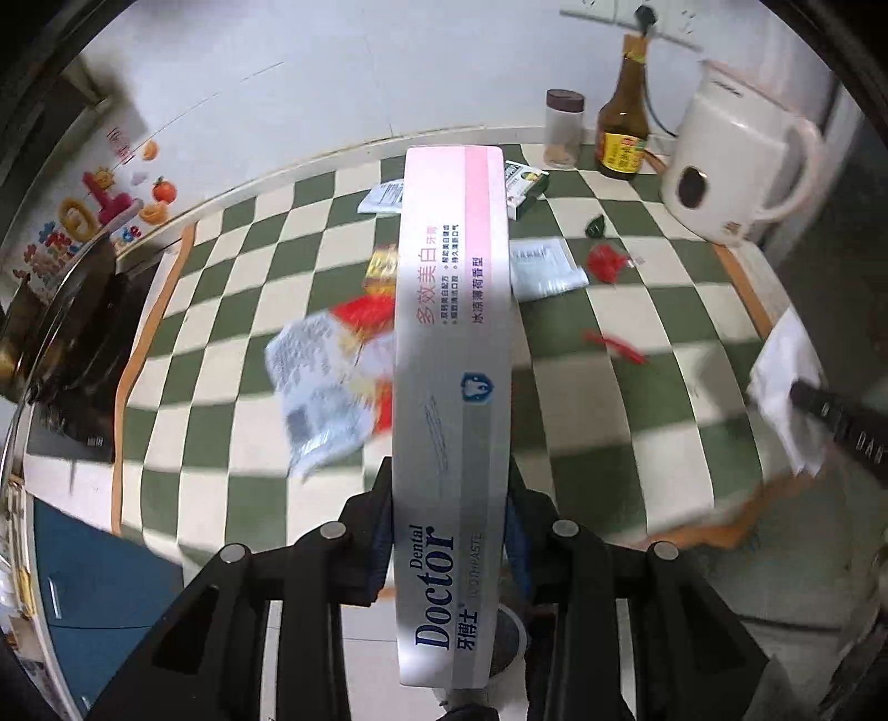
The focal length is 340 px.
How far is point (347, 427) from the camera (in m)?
0.270
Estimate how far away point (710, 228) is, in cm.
31.3
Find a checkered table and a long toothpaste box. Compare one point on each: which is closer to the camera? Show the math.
Checkered table: at (638, 400), depth ≈ 26.9 cm
Long toothpaste box: at (453, 355), depth ≈ 9.7 cm
Depths: 9.7 < 26.9
Answer: long toothpaste box
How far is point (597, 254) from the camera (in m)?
0.331
